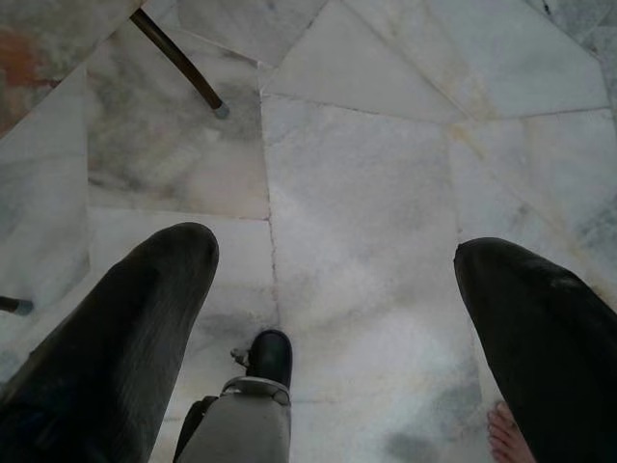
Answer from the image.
I need to know which is nearer the camera, the point at (x=310, y=80) or the point at (x=196, y=236).
The point at (x=196, y=236)

So how far away from us is the point at (x=172, y=177) in this picture?
66.9 cm

Please tell me the depth of the point at (x=328, y=235) as seen from the camera.
66.2 cm

What's the length of the vector from the point at (x=172, y=177) to the point at (x=301, y=29)?
35.3 cm

quick q: the point at (x=364, y=52) under 90 cm from the cam? Answer yes or no.
Yes

How much distance separates the camera from the point at (x=380, y=122)?
68.8 cm

